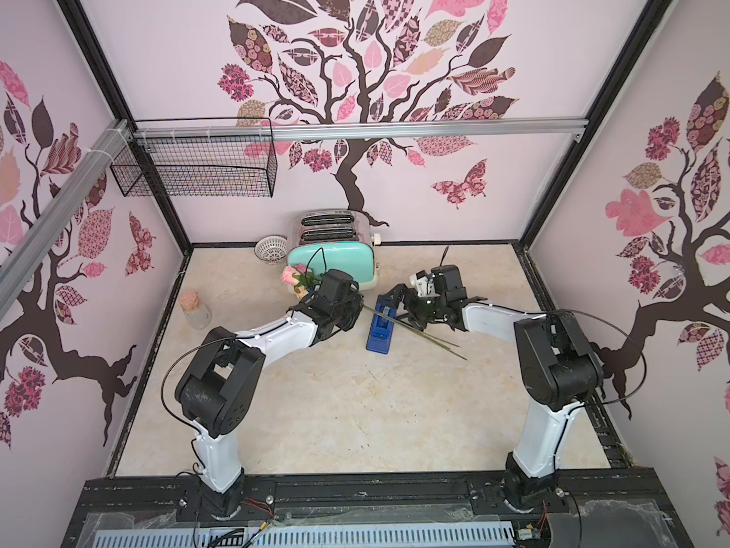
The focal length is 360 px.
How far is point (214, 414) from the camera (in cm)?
48.5
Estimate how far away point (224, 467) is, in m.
0.607
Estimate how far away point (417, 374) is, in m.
0.939
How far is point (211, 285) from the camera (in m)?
1.129
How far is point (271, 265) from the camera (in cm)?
114.1
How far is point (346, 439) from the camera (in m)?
0.833
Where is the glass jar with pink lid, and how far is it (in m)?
(198, 314), 0.985 m
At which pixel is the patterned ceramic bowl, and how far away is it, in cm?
(271, 248), 119.2 cm
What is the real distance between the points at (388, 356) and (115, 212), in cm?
79.0
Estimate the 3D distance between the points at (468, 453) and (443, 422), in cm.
8.2
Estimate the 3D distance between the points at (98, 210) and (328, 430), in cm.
74.3
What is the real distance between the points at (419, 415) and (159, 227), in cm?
94.3
